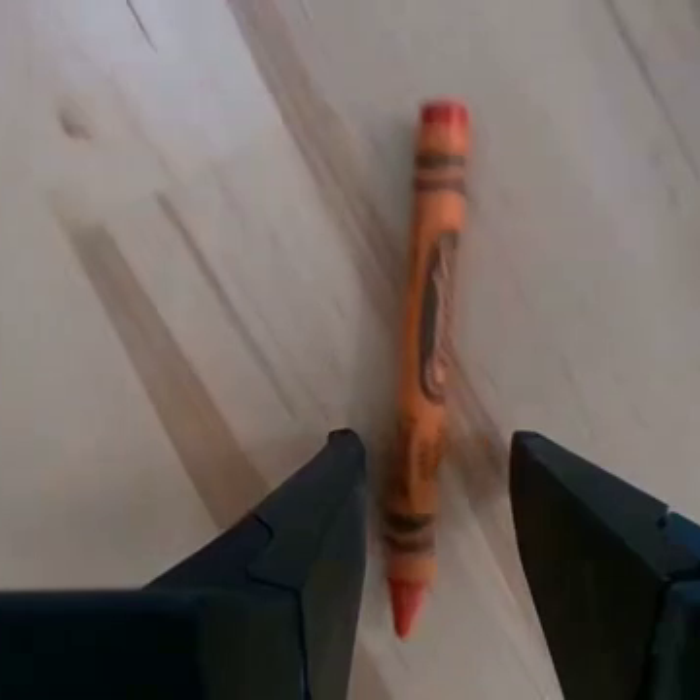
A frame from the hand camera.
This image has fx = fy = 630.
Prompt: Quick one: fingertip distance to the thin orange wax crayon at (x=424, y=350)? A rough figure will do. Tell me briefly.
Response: Looks like 2 centimetres.

